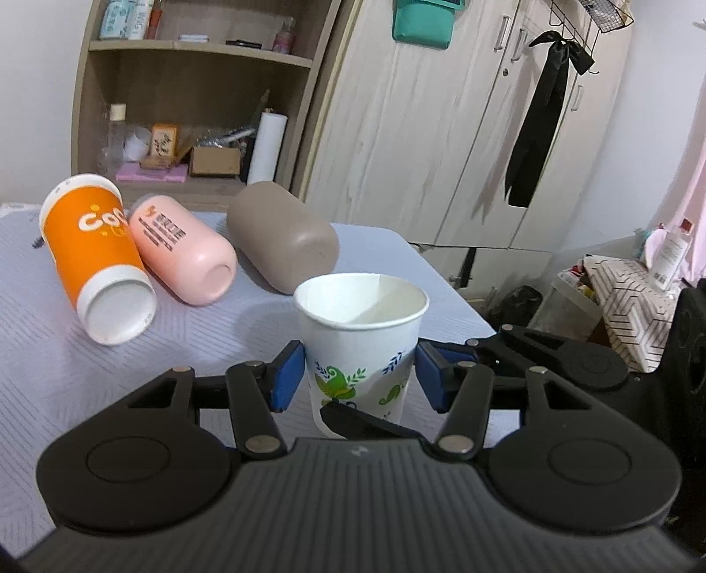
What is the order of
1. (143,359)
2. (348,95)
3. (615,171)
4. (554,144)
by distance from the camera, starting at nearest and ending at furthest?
(143,359) < (348,95) < (554,144) < (615,171)

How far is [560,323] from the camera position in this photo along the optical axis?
889 mm

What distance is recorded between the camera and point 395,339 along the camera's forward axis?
0.127 meters

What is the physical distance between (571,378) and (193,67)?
945mm

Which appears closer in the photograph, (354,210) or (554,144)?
(354,210)

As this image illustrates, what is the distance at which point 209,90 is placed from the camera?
71.1 centimetres

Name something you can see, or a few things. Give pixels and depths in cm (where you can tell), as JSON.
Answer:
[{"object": "white leaf-printed paper cup", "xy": [361, 347], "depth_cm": 12.4}, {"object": "pale blue patterned tablecloth", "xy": [39, 353]}]

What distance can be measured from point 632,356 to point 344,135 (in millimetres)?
698

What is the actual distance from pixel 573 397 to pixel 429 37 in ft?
2.215

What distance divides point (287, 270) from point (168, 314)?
0.105 meters

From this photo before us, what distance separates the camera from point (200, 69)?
66.6cm

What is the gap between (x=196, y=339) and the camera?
218 millimetres

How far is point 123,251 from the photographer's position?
18.3cm

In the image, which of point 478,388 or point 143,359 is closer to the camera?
point 478,388

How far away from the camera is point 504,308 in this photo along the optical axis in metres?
1.219

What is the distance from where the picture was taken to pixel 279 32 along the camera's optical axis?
0.685m

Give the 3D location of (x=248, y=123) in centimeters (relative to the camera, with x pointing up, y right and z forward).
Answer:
(41.0, -29.8, 80.6)

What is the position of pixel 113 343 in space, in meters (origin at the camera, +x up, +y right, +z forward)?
(-0.050, -0.170, 0.179)
